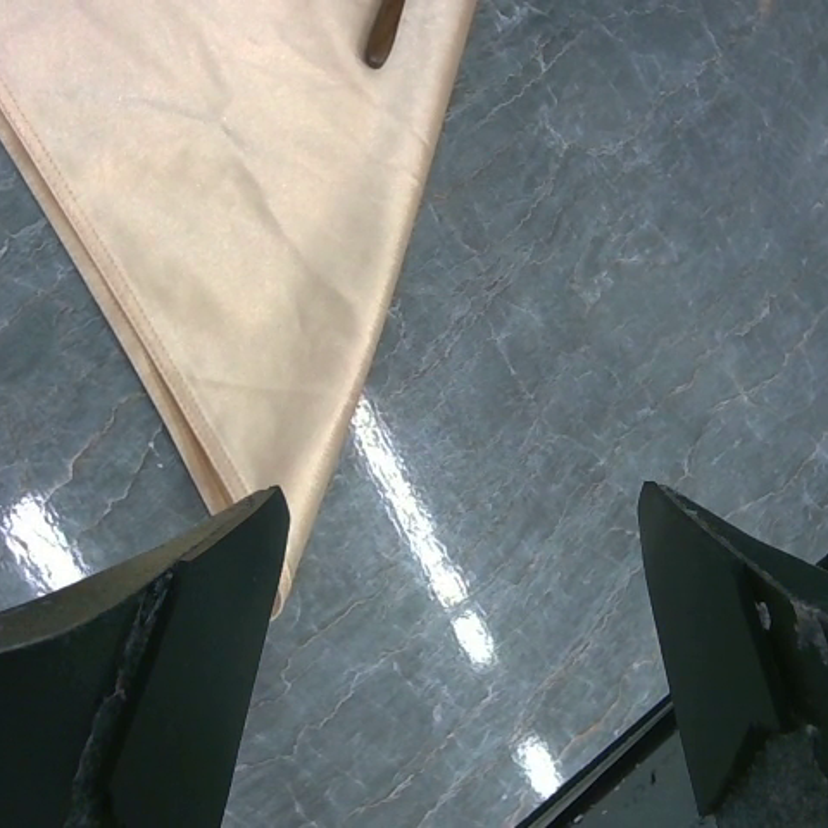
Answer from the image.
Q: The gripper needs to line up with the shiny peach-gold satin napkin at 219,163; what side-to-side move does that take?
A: 0.110 metres left
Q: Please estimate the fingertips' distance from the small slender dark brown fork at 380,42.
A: About 0.275 metres
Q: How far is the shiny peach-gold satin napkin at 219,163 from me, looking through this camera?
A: About 0.302 metres
